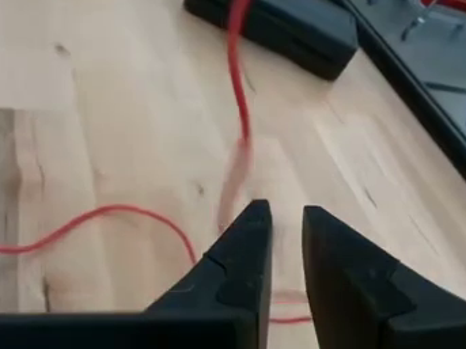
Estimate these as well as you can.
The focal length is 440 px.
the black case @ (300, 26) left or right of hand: right
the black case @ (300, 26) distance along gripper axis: 29.5 cm
